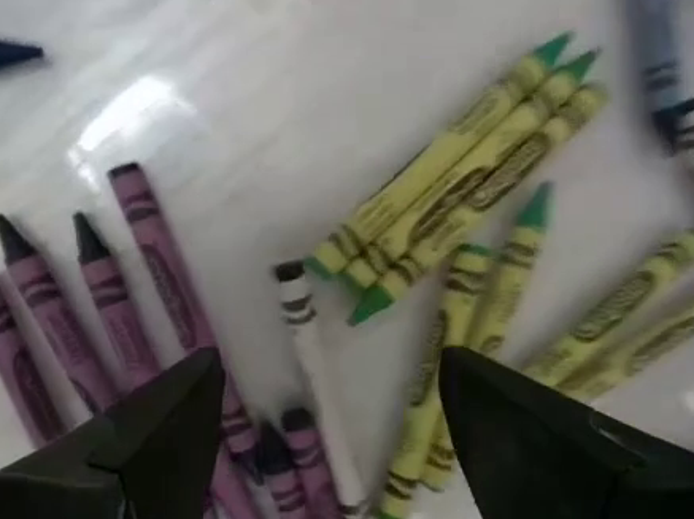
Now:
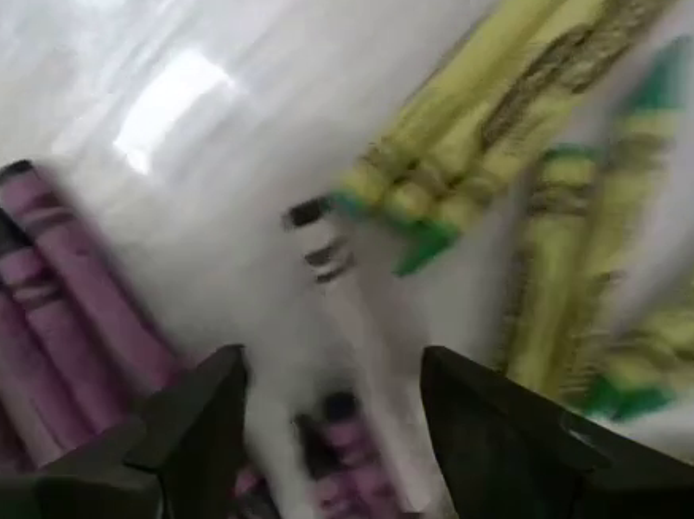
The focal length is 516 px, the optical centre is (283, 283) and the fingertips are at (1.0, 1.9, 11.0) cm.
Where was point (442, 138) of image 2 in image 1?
[385, 232]
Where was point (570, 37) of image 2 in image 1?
[478, 173]
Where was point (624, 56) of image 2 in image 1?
[514, 189]
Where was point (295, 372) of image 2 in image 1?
[264, 390]
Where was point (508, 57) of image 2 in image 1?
[437, 181]
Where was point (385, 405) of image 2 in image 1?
[332, 421]
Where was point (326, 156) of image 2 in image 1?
[304, 234]
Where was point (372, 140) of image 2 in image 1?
[337, 227]
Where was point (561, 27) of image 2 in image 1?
[473, 165]
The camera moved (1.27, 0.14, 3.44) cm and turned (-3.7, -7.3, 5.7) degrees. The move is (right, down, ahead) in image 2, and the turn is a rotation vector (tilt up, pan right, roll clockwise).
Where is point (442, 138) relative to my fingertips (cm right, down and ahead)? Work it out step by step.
Same point in image 1: (385, 232)
Lens distortion: small
Corrected for the turn = (385, 232) rotated by (3.7, 7.3, -5.7) degrees = (449, 182)
Shift in y = 182 − 138 = 44 px
Pixels from centre = 182 − 283 = -101 px
Depth = (focal length × move down − pixels from centre × move ahead) ÷ shift = (516 × 0.14 − (-101) × 3.44) ÷ 44 = (72.24 − (-347.44)) ÷ 44 = 419.68 ÷ 44 = 9.5 cm
Right of the camera = (x − centre x) × depth ÷ focal length = (442 − 283) × 9.5 ÷ 516 = 2.9 cm
Down from the camera = (y − centre y) × depth ÷ focal length = (138 − 283) × 9.5 ÷ 516 = -2.7 cm
Offset = (right, down, depth) − fingertips = (2.9, -2.7, 9.5) − (1.0, 1.9, 11.0) = (1.9, -4.6, -1.5) cm
Is that point where the fingertips would close? no
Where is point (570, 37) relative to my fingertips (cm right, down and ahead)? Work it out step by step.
Same point in image 1: (478, 173)
Lens distortion: small
Corrected for the turn = (478, 173) rotated by (3.7, 7.3, -5.7) degrees = (547, 106)
Shift in y = 106 − 37 = 69 px
Pixels from centre = 106 − 283 = -177 px
Depth = (focal length × move down − pixels from centre × move ahead) ÷ shift = (516 × 0.14 − (-177) × 3.44) ÷ 69 = (72.24 − (-608.88)) ÷ 69 = 681.12 ÷ 69 = 9.9 cm
Right of the camera = (x − centre x) × depth ÷ focal length = (570 − 283) × 9.9 ÷ 516 = 5.5 cm
Down from the camera = (y − centre y) × depth ÷ focal length = (37 − 283) × 9.9 ÷ 516 = -4.7 cm
Offset = (right, down, depth) − fingertips = (5.5, -4.7, 9.9) − (1.0, 1.9, 11.0) = (4.5, -6.6, -1.1) cm
Is that point where the fingertips would close? no
